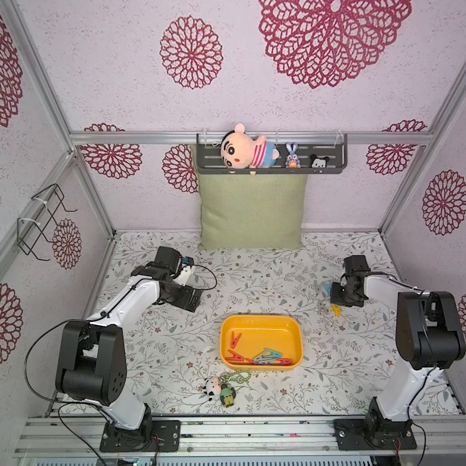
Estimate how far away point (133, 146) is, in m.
0.995
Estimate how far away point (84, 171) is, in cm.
102.9
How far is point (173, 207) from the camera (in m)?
1.199
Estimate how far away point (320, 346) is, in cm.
91.9
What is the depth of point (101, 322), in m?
0.486
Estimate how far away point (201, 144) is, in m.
0.954
